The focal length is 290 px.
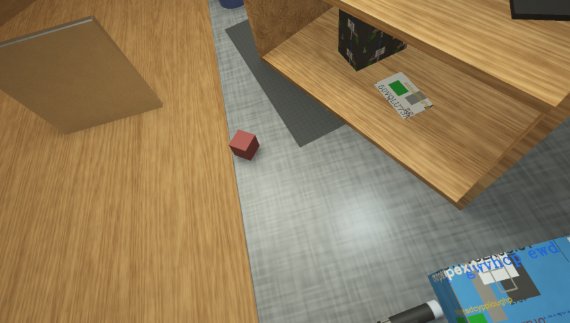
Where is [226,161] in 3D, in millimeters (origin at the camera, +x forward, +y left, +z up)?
(1260, 256, -1)

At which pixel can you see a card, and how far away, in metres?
(403, 95), 0.465 metres

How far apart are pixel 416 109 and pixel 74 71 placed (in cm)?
135.7

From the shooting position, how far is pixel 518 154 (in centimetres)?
25.3

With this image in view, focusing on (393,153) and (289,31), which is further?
(289,31)

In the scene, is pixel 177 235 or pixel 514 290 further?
pixel 177 235

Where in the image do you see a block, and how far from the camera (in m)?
[244, 145], 0.440 m

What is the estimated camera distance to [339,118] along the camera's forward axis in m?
0.472

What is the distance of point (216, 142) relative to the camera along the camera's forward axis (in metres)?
1.321

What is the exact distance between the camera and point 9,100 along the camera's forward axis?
1.700m

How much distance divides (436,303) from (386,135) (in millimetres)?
229

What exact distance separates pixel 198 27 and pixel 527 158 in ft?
5.975

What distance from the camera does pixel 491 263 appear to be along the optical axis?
0.292 meters

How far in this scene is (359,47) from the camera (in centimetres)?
46.0

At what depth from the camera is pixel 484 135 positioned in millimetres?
411

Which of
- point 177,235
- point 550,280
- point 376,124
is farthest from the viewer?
point 177,235

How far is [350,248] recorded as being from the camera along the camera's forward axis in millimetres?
374

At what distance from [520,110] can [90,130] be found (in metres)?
1.717

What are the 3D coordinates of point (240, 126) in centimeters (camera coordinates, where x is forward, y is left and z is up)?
(49.8, 7.7, 6.0)
